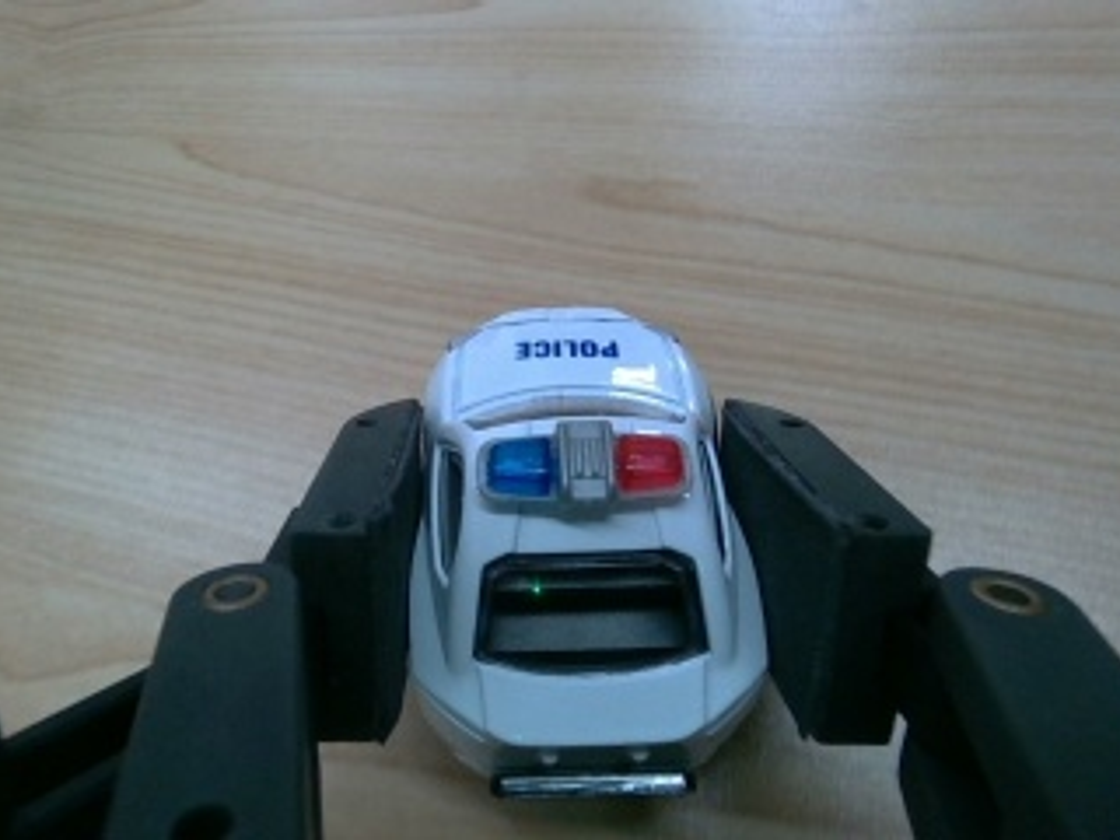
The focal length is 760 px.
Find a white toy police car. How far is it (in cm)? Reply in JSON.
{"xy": [586, 621], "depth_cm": 7.2}
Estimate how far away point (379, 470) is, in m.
0.08
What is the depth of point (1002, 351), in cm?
12.1
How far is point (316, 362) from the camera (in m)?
0.14
